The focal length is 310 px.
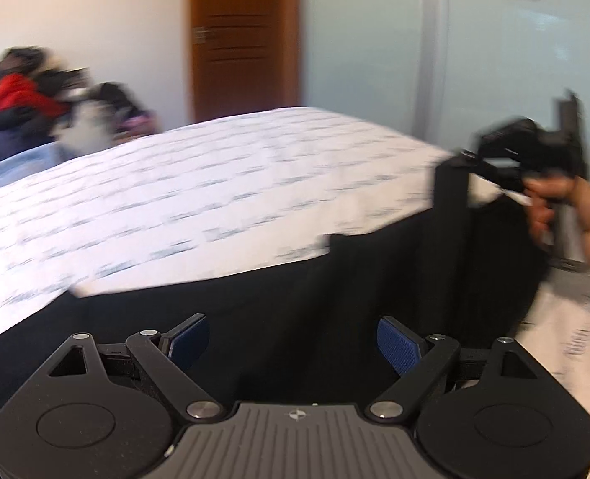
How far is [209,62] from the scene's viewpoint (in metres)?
2.04

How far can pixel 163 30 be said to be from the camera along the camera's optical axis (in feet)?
5.85

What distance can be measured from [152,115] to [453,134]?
6.561 feet

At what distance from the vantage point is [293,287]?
23.9 cm

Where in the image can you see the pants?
(493, 266)

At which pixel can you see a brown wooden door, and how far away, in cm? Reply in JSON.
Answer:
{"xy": [243, 40], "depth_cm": 207.5}

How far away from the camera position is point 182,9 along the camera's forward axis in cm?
175.4

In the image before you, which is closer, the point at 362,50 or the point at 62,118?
the point at 362,50

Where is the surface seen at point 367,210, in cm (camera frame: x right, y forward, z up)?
(8.4, 35.4, 3.4)

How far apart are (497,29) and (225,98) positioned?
6.828ft

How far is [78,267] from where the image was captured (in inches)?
10.46

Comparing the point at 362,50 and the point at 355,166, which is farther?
the point at 362,50

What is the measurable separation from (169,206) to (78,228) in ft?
0.42

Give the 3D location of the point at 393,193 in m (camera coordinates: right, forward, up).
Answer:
(0.129, 0.391, 0.060)

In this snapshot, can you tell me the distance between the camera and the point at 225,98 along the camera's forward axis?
2254mm

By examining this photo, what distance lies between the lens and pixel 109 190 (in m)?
0.42

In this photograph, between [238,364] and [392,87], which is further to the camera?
[392,87]

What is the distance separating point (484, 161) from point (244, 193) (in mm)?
301

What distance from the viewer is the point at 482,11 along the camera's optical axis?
58.3cm
